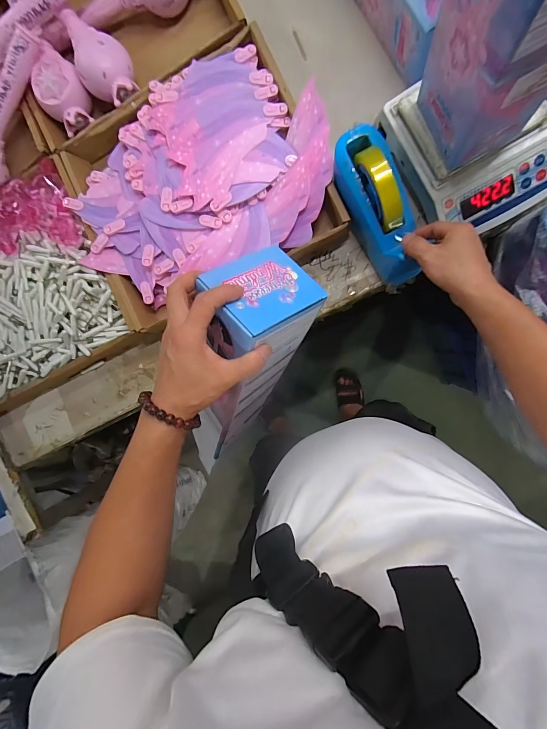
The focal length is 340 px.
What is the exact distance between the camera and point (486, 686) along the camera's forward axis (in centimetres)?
14.5

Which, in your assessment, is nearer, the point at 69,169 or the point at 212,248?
the point at 212,248

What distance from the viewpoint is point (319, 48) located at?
55.4 cm

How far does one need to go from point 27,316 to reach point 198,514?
1.059 meters

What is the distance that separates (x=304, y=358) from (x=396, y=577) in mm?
1126

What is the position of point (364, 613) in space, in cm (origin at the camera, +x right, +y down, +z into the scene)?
(5.0, 13.8, 18.8)

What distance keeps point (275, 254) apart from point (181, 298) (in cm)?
11.7

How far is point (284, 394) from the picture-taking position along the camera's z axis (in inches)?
50.78

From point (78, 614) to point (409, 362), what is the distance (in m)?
1.142

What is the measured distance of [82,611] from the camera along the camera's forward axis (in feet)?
0.906

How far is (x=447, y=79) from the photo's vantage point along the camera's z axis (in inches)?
14.43

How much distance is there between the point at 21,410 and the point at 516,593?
810 millimetres

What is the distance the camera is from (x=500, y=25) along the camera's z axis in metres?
0.268

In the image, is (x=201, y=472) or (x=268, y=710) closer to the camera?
(x=268, y=710)

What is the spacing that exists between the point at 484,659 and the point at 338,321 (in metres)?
1.132

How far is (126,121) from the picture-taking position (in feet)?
1.852

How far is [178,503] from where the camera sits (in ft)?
4.225

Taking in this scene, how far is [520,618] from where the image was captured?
0.530 feet

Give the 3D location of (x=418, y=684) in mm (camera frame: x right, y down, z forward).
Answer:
(59, 130, 138)

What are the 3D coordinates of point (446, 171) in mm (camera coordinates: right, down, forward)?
(230, -257, 452)

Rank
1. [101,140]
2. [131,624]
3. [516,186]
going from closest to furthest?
[131,624]
[516,186]
[101,140]

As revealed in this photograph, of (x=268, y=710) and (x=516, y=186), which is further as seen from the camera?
(x=516, y=186)

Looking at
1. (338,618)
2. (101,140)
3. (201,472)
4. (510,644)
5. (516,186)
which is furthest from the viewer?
(201,472)
